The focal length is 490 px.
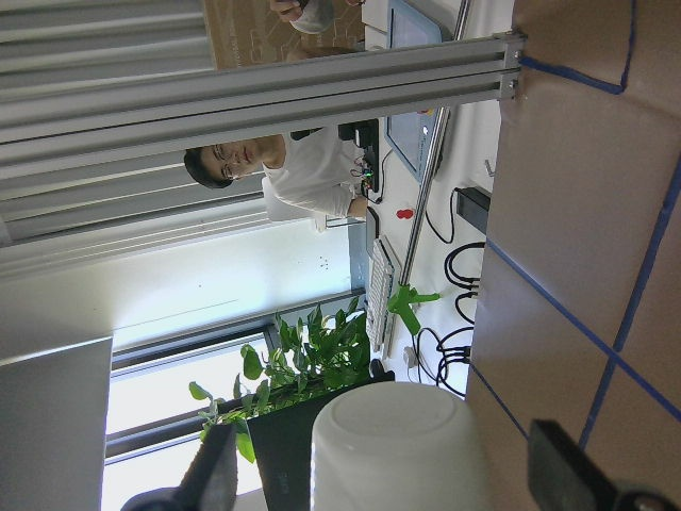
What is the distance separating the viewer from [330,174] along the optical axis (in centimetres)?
165.8

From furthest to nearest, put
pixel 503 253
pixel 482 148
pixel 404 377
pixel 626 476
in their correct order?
pixel 404 377 > pixel 482 148 > pixel 503 253 > pixel 626 476

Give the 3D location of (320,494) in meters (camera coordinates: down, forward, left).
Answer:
(0.078, 0.161, 0.007)

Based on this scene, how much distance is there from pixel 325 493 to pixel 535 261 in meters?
0.50

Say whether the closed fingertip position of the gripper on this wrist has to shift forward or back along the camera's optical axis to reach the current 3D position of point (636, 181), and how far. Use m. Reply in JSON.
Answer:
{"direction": "forward", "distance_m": 0.268}

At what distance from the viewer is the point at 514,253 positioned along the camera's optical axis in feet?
2.07

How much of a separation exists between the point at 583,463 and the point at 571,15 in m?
0.46

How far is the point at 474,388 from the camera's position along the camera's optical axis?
0.83m

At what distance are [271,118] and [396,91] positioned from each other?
129 millimetres

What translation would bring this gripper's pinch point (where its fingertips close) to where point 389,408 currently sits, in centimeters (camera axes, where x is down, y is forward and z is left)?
(-0.6, 0.9, -0.4)

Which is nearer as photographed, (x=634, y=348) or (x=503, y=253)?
(x=634, y=348)

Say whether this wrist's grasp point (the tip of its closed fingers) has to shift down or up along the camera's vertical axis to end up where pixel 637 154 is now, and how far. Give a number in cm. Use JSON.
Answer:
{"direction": "up", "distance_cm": 14.4}

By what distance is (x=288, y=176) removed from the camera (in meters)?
1.63

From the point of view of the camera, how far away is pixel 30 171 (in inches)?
16.70

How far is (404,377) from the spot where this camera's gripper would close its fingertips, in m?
1.30

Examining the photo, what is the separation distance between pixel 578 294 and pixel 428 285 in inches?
22.93

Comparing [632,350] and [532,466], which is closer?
[532,466]

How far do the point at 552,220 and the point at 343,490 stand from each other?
18.55 inches

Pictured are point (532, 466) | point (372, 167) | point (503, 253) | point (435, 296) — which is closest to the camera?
point (532, 466)

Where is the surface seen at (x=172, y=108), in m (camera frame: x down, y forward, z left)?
(-0.131, 0.439, 0.151)

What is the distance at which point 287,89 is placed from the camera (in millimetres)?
464

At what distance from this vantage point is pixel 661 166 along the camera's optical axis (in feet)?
1.32

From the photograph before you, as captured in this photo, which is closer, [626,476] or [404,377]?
[626,476]

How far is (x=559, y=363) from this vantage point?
0.59 m

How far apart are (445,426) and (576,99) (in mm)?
423

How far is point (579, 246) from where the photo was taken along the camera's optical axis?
51.5cm

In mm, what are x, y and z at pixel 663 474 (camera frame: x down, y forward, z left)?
(210, 470, -307)
